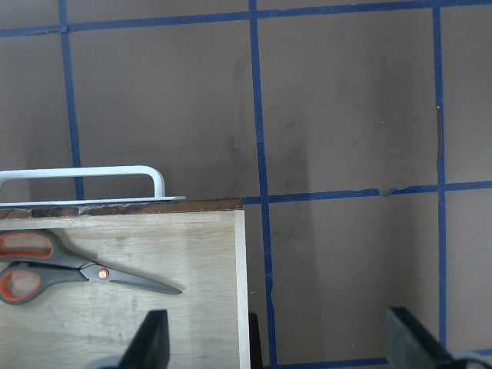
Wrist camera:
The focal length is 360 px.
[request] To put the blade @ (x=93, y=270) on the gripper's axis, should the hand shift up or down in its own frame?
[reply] Down.
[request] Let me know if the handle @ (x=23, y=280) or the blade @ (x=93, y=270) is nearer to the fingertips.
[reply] The blade.
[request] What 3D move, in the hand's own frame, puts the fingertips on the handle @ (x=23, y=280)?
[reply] 24.2 cm to the left, then 5.9 cm down, then 19.8 cm forward.
